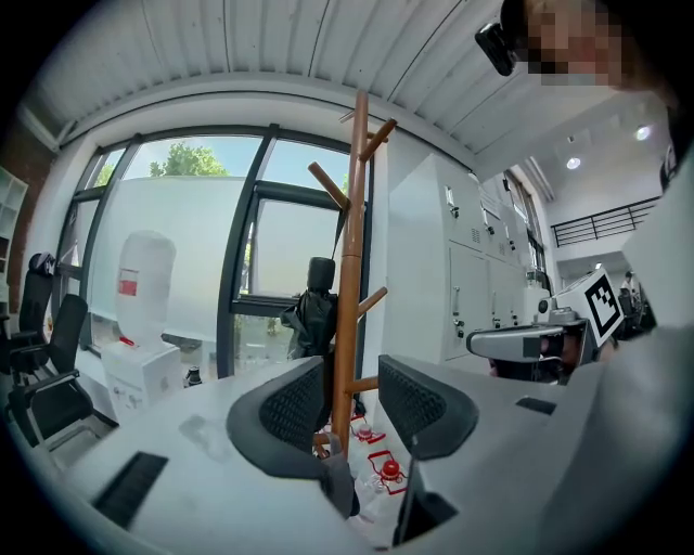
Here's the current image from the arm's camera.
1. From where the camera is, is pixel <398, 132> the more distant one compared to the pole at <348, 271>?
yes
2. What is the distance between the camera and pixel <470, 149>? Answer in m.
1.358 meters
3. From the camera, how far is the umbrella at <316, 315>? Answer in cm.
21.8 centimeters
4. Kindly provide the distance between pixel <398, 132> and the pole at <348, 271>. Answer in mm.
1638 millimeters
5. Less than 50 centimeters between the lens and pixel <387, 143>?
no
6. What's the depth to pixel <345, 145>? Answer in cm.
131.9 centimeters
